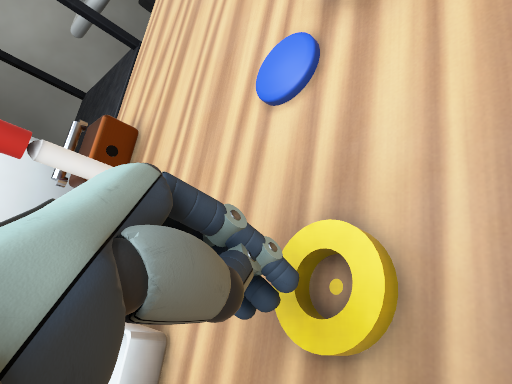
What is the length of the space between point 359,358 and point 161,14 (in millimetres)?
663

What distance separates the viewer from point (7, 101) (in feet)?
5.926

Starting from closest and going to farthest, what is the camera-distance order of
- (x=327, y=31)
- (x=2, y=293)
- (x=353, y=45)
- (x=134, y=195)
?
(x=2, y=293) < (x=134, y=195) < (x=353, y=45) < (x=327, y=31)

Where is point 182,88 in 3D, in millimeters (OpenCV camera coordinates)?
(-95, -134, 433)

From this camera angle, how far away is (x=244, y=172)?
277 mm

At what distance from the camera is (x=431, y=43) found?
0.627 ft

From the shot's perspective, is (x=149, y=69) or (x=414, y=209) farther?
(x=149, y=69)

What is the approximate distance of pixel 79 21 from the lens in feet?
4.637

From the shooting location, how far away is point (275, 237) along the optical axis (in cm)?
22.7

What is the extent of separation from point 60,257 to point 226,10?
0.426 meters

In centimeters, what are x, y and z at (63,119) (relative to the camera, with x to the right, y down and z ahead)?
(-114.6, -43.2, 199.1)

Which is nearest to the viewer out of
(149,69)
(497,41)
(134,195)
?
(134,195)

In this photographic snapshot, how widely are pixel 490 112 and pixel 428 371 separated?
11.9 centimetres

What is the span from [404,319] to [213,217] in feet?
0.327

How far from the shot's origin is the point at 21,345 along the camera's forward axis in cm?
5.1

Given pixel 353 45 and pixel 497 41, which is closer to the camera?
pixel 497 41

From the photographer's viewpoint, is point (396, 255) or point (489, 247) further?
point (396, 255)

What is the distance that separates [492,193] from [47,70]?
2363mm

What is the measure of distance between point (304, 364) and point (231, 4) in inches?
15.81

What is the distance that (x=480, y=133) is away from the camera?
15.6 cm

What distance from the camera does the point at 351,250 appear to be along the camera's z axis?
0.168 m

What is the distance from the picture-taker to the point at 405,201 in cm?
17.1

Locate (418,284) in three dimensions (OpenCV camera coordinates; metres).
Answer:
(0.075, 0.042, 0.153)
